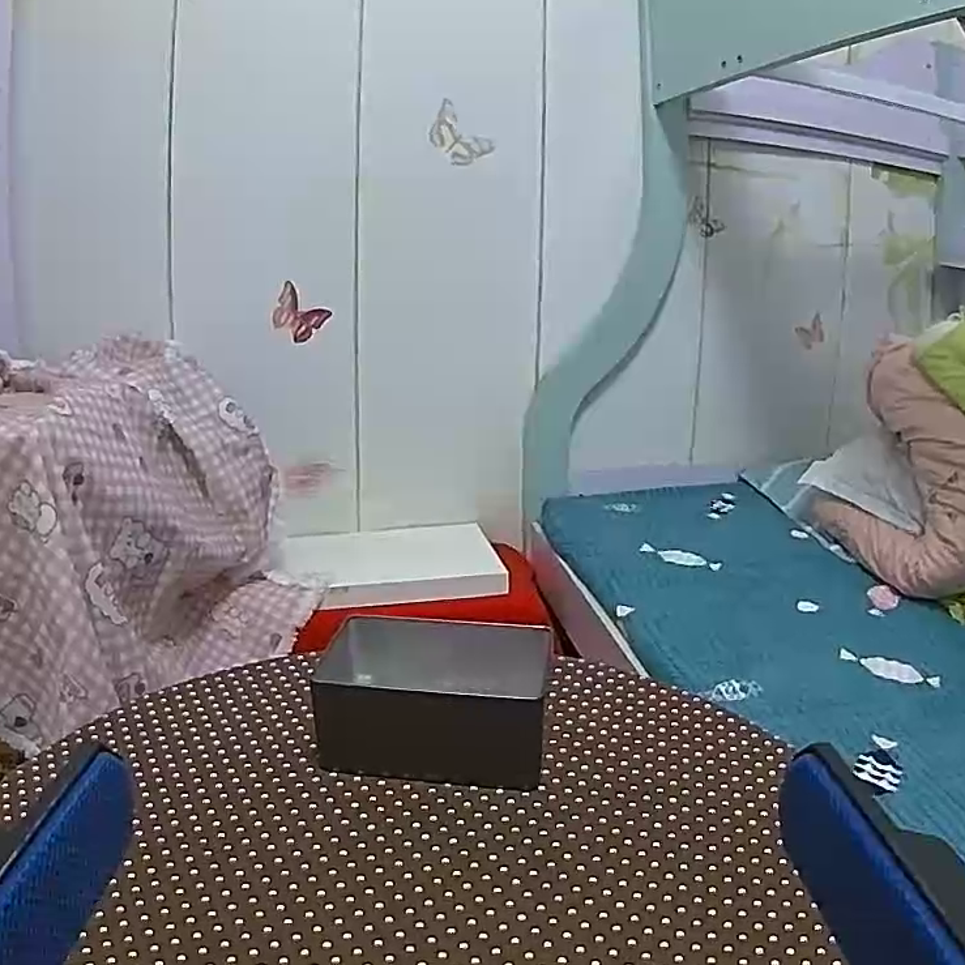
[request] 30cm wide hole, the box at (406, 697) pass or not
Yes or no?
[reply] yes
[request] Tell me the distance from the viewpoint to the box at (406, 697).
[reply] Looks like 18.5in.
